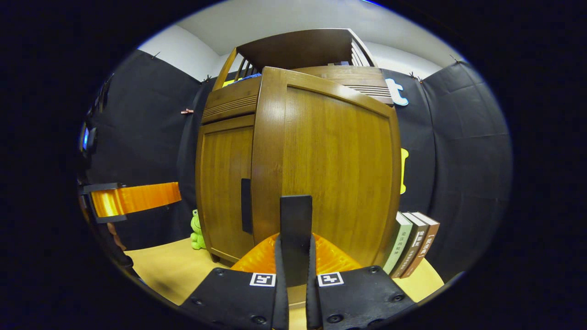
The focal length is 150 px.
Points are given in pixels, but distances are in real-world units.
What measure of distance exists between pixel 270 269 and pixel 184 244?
790 mm

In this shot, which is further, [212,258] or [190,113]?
[190,113]

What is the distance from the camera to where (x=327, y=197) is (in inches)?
6.75

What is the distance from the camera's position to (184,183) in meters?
0.820

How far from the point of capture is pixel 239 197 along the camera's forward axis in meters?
0.347

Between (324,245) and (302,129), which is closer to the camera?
(324,245)

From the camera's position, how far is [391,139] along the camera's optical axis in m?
0.229

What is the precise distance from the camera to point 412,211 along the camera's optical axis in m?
0.724

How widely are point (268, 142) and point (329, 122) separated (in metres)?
0.083

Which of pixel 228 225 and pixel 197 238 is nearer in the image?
pixel 228 225

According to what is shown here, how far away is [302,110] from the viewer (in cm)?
15.9

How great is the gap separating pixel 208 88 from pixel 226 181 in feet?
3.536

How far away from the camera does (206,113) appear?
38.7 centimetres

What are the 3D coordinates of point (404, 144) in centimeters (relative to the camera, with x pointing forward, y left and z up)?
(72.6, -69.9, 17.1)

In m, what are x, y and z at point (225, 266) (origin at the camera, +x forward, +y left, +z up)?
(0.432, 0.287, -0.462)

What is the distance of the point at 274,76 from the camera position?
143 millimetres

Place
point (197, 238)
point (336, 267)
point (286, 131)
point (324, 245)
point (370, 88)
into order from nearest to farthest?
point (336, 267)
point (324, 245)
point (286, 131)
point (370, 88)
point (197, 238)

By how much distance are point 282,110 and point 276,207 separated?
11.8 centimetres

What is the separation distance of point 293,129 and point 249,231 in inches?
11.31

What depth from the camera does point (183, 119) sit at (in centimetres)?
81.3

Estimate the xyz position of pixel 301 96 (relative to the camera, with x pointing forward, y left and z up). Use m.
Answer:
(0.159, -0.009, 0.099)

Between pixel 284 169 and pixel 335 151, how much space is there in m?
0.071

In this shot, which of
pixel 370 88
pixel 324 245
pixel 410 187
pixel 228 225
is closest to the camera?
pixel 324 245
